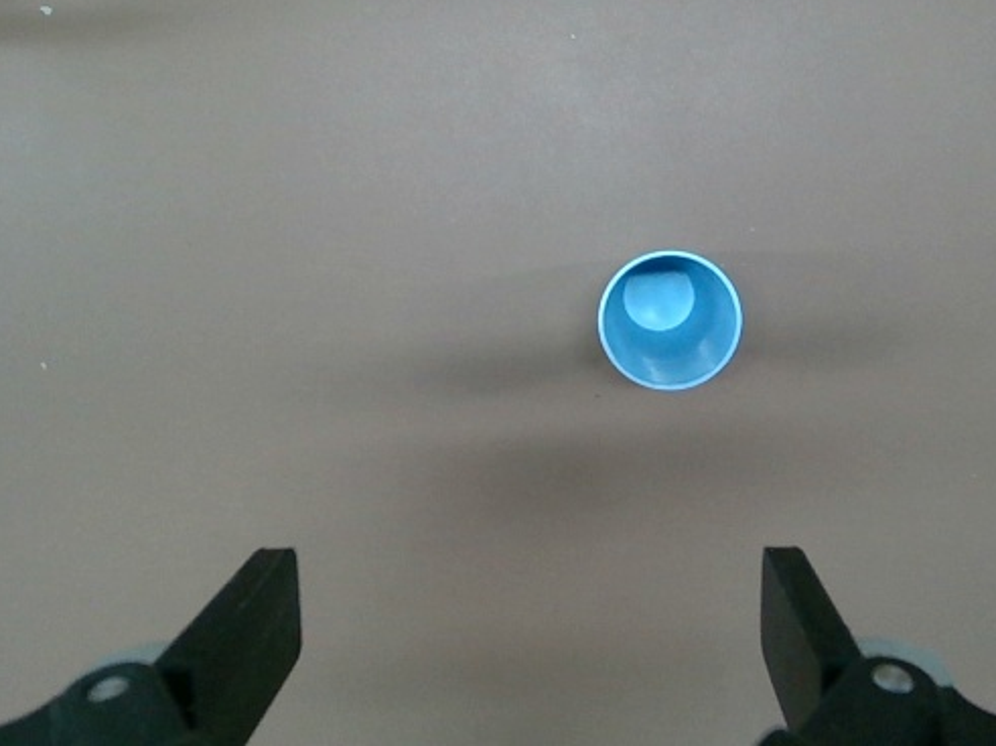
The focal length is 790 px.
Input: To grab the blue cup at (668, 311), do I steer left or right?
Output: Right, judging by the image.
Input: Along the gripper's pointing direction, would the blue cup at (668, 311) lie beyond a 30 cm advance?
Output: Yes
